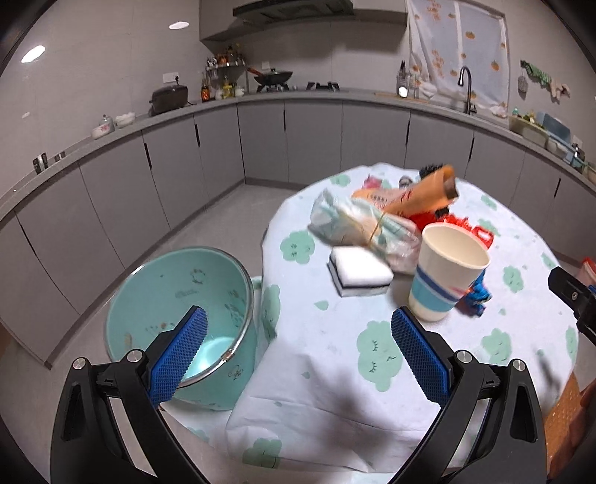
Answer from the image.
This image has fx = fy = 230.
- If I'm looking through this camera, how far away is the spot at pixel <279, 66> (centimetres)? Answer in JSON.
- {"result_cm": 164}
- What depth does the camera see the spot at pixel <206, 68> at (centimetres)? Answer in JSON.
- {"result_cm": 158}
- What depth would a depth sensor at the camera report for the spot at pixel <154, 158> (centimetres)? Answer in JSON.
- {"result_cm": 102}
